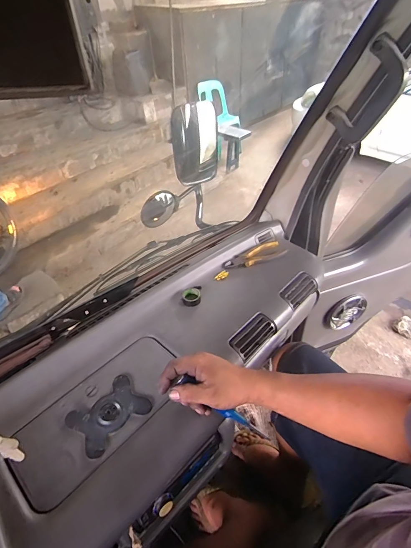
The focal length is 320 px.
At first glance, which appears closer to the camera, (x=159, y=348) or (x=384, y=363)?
(x=159, y=348)

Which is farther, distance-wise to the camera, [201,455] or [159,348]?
[159,348]

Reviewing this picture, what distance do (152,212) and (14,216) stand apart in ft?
6.45

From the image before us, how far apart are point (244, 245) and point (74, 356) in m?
0.47

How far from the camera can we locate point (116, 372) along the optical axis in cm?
56.9

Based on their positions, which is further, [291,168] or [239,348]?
[291,168]

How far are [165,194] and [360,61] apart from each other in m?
0.69

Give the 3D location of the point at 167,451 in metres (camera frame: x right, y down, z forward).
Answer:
(-0.056, 0.265, 0.471)

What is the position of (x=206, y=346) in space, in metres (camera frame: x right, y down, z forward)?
(0.003, 0.136, 0.594)

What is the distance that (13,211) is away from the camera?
8.111 feet

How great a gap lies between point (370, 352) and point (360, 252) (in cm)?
116.3

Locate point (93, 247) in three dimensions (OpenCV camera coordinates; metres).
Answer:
(-0.950, -0.225, 2.683)

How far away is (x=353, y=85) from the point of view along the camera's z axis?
0.56 metres

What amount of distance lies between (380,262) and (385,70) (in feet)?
2.60

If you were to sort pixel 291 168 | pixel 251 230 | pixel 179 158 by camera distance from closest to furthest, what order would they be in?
pixel 291 168, pixel 251 230, pixel 179 158

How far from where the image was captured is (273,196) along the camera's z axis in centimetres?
86.6

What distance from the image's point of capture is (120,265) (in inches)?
29.94

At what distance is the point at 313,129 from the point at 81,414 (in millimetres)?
701

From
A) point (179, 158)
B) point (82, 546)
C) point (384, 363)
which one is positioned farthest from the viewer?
point (384, 363)

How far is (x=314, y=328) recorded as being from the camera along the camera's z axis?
1.52m

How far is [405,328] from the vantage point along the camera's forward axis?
2098 mm

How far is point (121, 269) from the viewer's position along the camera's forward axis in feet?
2.46

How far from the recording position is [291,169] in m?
0.78
